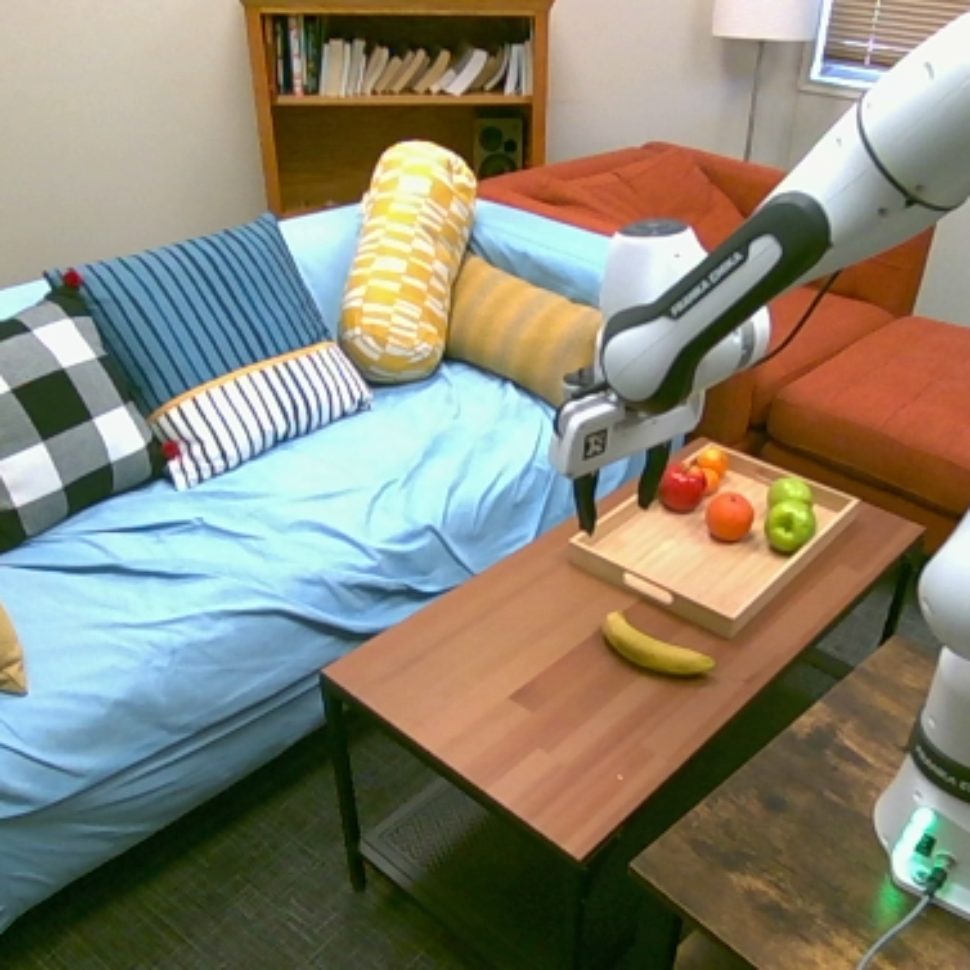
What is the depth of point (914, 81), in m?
0.71
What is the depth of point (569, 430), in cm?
104.7
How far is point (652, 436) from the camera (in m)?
1.13
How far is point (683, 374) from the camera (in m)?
0.89
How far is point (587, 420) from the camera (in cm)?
104.9
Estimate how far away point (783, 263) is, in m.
0.79
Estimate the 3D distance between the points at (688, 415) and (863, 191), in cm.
41.6
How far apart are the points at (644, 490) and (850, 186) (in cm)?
49.6
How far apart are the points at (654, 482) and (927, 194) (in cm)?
49.9
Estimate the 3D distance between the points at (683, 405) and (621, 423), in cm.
9.1
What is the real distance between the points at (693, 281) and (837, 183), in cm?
13.4
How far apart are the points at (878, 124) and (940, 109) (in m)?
0.04
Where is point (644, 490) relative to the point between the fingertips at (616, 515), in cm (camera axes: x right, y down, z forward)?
3.4, -3.1, 0.6
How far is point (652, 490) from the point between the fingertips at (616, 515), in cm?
5.2
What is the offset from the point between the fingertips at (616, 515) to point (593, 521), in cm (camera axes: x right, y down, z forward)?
-3.0, 0.7, -4.2
